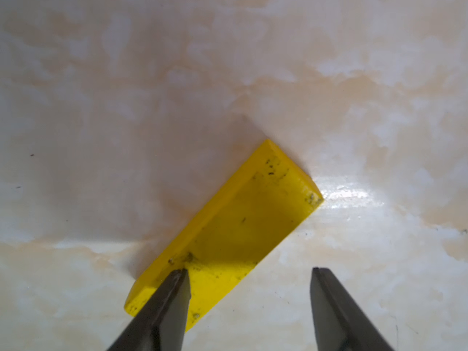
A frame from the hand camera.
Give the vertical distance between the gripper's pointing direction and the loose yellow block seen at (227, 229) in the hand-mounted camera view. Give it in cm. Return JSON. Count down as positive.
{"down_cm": -2.1}
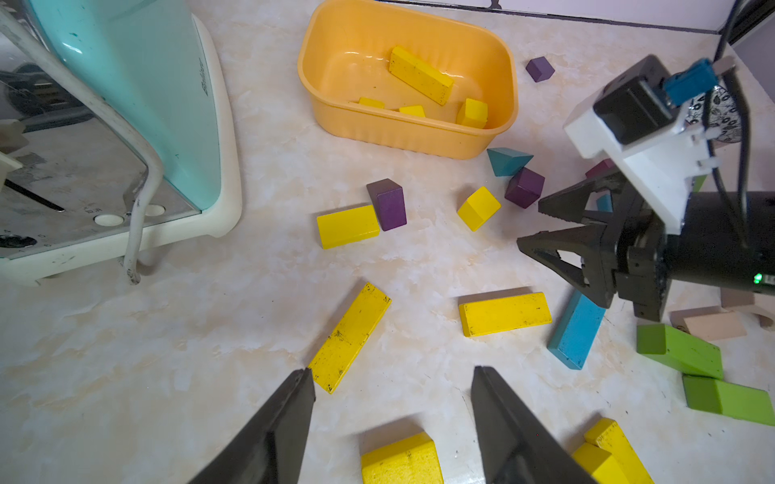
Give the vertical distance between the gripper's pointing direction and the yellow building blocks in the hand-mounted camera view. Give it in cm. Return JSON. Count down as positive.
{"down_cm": -9.8}
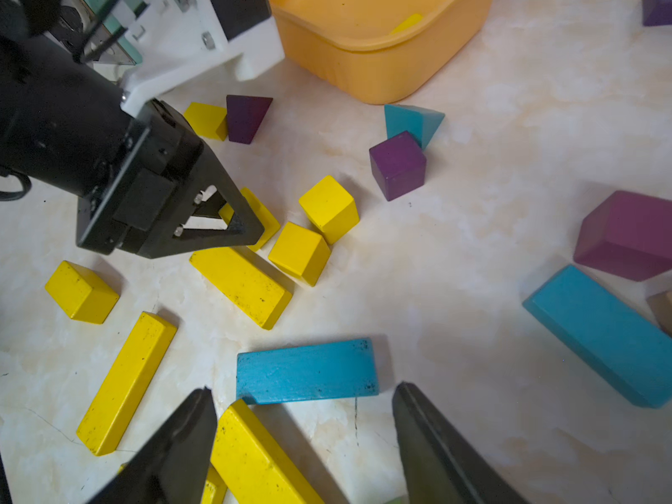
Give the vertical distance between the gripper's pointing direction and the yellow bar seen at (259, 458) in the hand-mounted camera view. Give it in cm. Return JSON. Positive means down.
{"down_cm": 8.1}
